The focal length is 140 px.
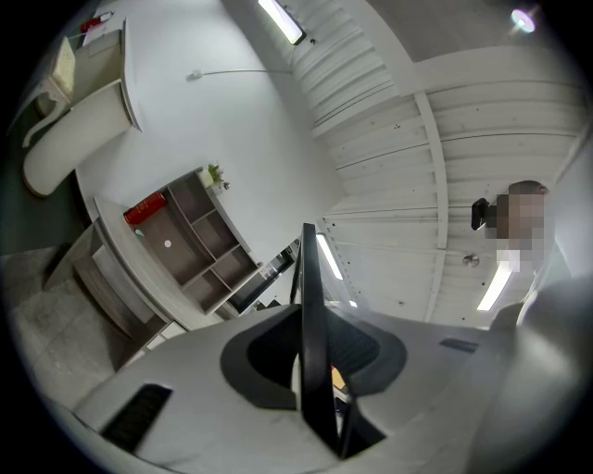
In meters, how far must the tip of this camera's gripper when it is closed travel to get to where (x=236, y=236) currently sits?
1.000

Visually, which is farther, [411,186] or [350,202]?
[350,202]

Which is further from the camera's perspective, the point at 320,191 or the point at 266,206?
the point at 320,191

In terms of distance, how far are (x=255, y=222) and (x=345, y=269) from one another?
2609mm

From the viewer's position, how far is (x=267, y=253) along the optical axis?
1.255 meters

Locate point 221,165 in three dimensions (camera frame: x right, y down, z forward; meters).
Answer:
(-0.618, -0.561, 0.944)

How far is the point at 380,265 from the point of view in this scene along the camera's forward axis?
2322 mm

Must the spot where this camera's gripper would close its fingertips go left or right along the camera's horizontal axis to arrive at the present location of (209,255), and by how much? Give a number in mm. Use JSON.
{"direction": "left", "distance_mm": 684}

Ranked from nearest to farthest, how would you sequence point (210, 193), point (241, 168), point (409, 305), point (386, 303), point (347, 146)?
1. point (210, 193)
2. point (241, 168)
3. point (347, 146)
4. point (409, 305)
5. point (386, 303)

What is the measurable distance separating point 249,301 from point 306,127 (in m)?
3.373

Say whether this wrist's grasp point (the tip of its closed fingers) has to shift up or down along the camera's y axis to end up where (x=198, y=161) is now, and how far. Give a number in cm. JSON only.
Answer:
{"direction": "up", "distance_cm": 61.1}

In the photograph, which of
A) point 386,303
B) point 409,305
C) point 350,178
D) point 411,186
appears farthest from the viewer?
point 386,303

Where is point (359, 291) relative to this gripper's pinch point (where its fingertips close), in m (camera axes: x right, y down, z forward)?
(1.498, 1.343, 3.141)

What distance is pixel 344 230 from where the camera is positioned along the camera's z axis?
2462 millimetres

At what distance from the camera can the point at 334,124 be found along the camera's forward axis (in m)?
1.250

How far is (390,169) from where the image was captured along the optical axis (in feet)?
4.422

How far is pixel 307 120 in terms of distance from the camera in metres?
1.426

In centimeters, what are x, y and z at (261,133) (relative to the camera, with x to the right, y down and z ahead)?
(-36.4, -96.5, 111.3)

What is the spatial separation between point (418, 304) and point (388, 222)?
76.10 inches

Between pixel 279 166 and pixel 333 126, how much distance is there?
0.767 metres

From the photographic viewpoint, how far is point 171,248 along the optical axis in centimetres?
76.6

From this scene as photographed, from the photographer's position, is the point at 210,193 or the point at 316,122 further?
the point at 316,122

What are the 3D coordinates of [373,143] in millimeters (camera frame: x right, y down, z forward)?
(821, -1048, 1287)

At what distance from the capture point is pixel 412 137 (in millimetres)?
983

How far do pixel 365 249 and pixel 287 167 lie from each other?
6.281ft

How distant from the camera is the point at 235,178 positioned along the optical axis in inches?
40.39

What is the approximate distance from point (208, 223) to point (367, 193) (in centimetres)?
184.9
